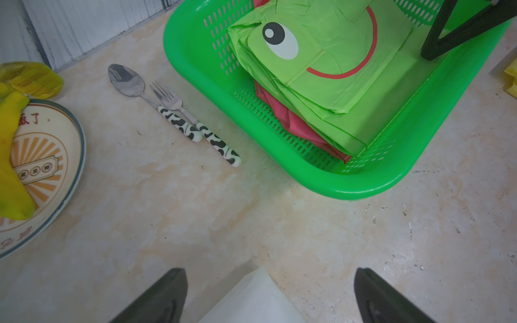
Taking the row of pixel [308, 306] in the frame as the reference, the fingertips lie above it.
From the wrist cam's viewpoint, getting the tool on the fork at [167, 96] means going up.
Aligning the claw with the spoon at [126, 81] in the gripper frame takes 20.2 cm left and 7.9 cm up.
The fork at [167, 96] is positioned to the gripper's left.
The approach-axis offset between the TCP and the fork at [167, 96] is 22.0 cm.
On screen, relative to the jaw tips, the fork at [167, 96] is higher.
